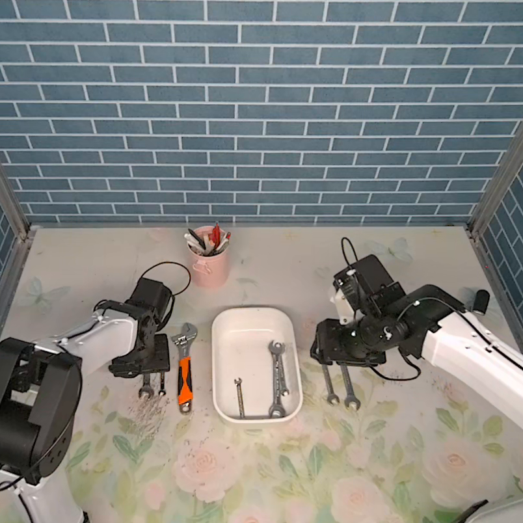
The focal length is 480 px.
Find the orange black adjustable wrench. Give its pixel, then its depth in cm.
(188, 332), 101.9 cm
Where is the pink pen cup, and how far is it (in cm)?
(205, 271), 104.0 cm
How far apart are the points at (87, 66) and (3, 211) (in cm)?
45.7
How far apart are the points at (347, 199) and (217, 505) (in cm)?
76.3
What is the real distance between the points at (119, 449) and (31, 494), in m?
0.35
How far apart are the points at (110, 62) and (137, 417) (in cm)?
68.7
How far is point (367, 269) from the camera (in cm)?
64.4
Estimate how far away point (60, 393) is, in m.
0.49
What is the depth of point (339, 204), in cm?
122.1
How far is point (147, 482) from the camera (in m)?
0.84
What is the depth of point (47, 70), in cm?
94.7
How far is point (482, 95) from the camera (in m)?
1.00
